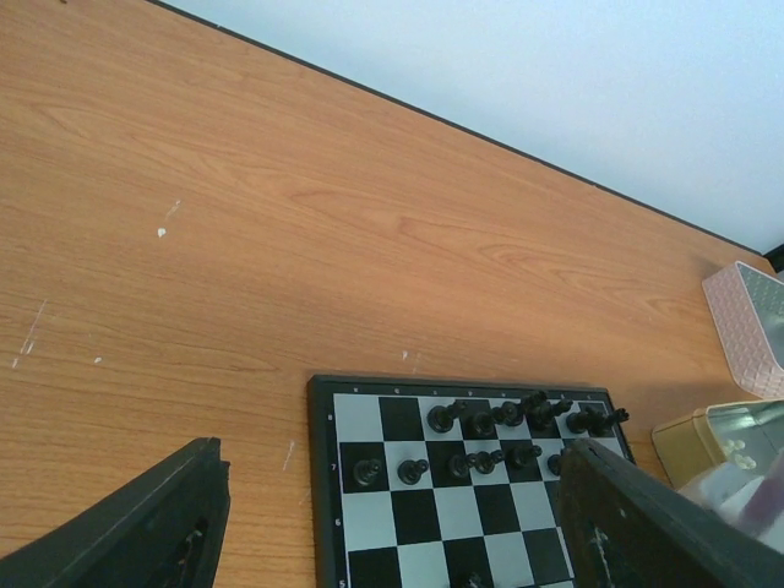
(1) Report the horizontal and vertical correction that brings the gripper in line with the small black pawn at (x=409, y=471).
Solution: 0.01 meters to the right and 0.16 meters down
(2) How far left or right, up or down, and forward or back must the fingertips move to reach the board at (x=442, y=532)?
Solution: 0.03 meters to the right, 0.19 meters down and 0.14 meters forward
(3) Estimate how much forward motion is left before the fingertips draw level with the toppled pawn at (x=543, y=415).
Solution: 0.23 meters
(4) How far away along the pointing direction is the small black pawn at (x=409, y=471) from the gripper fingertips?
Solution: 0.16 meters
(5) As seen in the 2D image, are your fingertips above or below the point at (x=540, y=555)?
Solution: Above
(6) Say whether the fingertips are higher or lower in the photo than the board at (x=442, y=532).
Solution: Higher
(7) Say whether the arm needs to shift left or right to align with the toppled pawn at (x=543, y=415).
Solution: Right
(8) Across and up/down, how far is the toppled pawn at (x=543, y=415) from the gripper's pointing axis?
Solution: 0.12 meters to the right and 0.17 meters down
